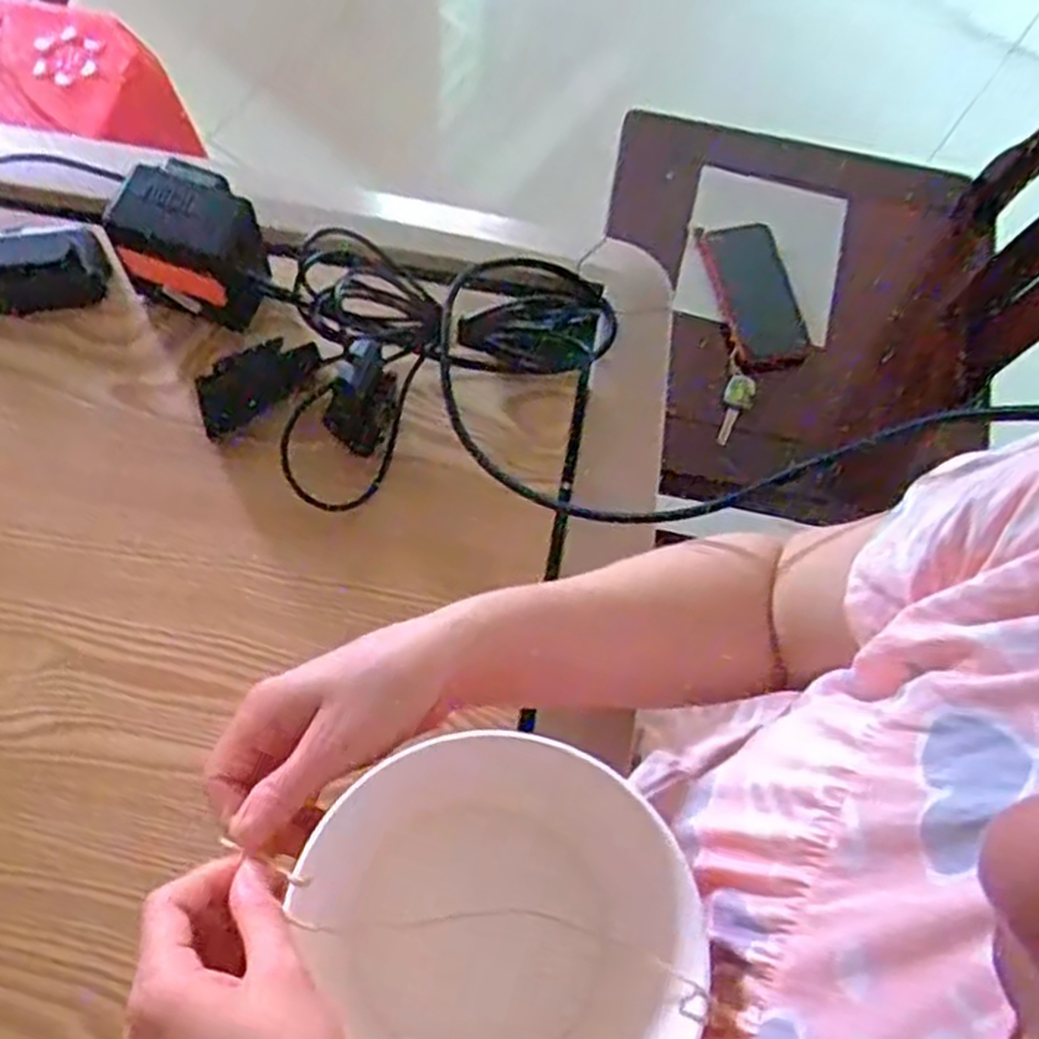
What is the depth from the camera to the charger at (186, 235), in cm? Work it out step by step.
Edge pixels: (110, 205), (270, 280)
Real size across the line of sight ≈ 10.7 cm
Size in pixels = sqrt((270 - 110)^2 + (280 - 205)^2) = 177 px
Focal length ≈ 910 px
Depth = focal length * real size / size in pixels = 910 * 10.7 / 177 = 55.0 cm
